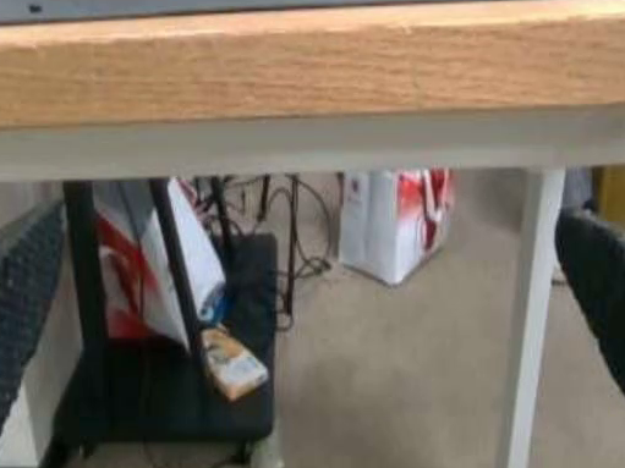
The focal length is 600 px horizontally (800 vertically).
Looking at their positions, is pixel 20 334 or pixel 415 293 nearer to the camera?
pixel 20 334

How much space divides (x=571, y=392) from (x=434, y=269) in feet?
1.58

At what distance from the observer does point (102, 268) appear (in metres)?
1.17

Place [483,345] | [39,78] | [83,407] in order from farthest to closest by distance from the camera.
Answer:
[483,345] → [83,407] → [39,78]

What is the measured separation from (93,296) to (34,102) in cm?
99.3

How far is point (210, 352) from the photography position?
1.21 meters

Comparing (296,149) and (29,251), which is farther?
(296,149)

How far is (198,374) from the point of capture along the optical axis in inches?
46.00

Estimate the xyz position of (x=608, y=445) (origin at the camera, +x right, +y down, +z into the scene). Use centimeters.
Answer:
(56.3, 30.2, 120.0)

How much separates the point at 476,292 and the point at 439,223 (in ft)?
0.74

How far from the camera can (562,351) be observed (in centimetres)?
143.3

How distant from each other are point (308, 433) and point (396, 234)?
0.54 m

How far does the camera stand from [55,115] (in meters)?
0.18

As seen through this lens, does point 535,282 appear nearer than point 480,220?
Yes

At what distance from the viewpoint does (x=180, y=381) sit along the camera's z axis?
46.39 inches

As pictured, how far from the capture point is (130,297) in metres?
1.19

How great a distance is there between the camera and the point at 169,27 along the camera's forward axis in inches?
7.07

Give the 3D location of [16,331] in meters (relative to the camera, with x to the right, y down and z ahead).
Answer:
(-0.048, 0.012, 0.094)

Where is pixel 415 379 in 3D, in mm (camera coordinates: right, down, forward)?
(223, 240, 1346)

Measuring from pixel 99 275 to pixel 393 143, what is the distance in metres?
1.02

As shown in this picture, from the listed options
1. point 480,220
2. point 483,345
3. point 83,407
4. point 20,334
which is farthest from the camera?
point 480,220

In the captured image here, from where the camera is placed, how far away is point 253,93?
0.18 meters

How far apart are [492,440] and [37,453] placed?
86.3cm
